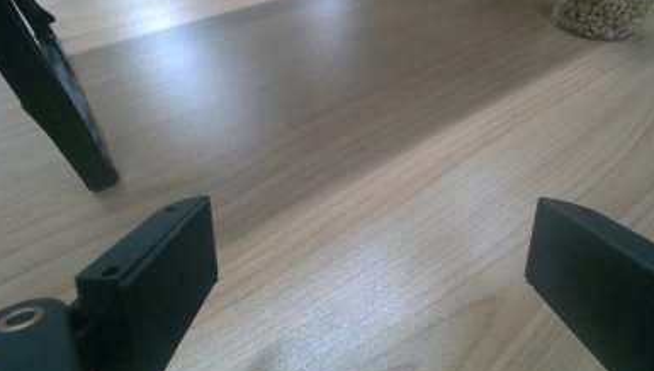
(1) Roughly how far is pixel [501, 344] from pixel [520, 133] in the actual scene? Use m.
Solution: roughly 0.120 meters
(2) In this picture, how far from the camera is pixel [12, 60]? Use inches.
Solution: roughly 5.0 inches
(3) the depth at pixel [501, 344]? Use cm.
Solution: roughly 12.1 centimeters
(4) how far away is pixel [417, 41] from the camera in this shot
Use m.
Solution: roughly 0.273 meters
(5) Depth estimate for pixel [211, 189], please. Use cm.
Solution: roughly 17.5 centimeters
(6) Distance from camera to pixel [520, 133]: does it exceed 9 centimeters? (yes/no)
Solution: yes
